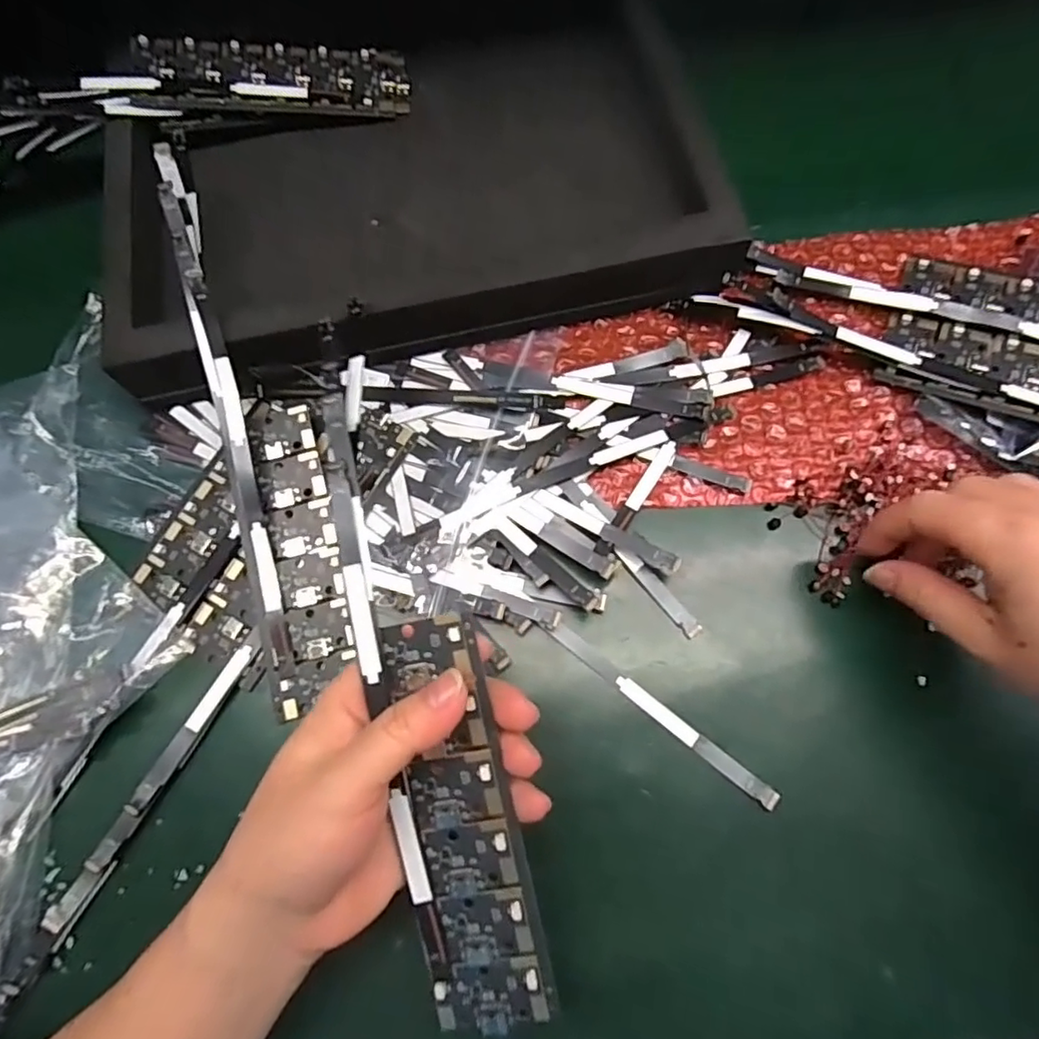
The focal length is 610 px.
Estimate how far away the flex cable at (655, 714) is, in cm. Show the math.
Endpoints: (547, 625), (777, 805)
Actual size ~ 11.7 cm
Size in pixels = sqrt((777 - 547)**2 + (805 - 625)**2) = 292 px
Distance = focal length * actual size / size in pixels = 610 * 11.7 / 292 = 24.4 cm
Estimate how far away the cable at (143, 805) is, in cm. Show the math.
Endpoints: (256, 639), (39, 949)
Actual size ~ 15.0 cm
Size in pixels = sqrt((256 - 39)**2 + (949 - 639)**2) = 378 px
Distance = focal length * actual size / size in pixels = 610 * 15.0 / 378 = 24.2 cm
